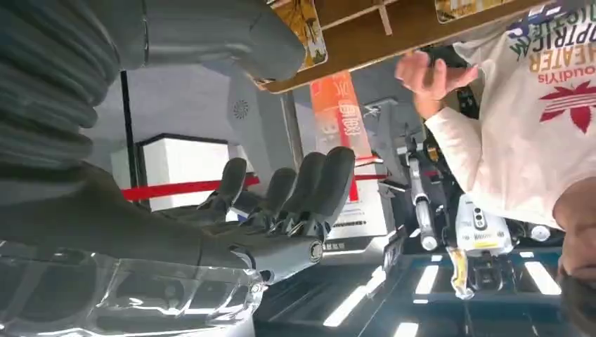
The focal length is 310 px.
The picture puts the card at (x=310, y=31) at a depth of 19.2 centimetres.
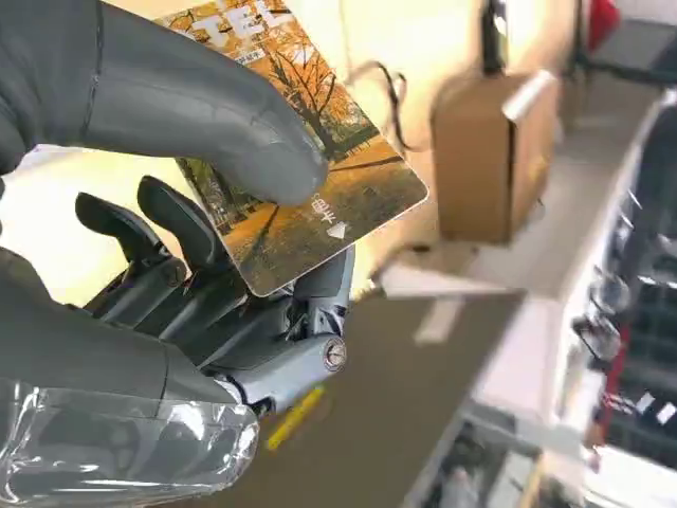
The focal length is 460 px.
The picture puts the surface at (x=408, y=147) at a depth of 69.1 centimetres.
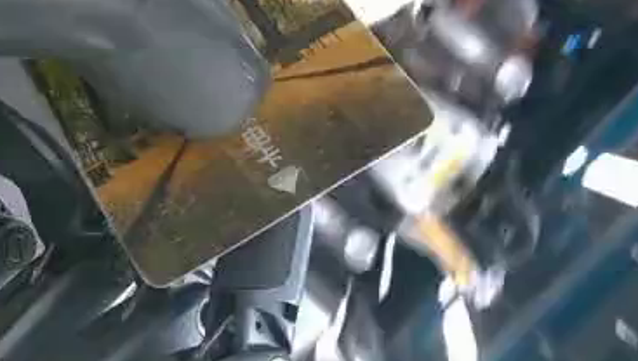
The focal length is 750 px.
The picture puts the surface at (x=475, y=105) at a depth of 201.4 centimetres.
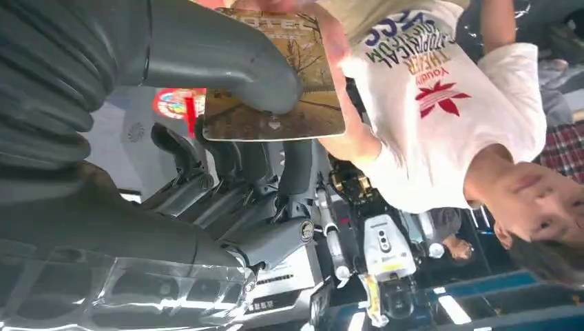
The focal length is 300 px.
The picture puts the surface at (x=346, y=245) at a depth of 195.5 centimetres.
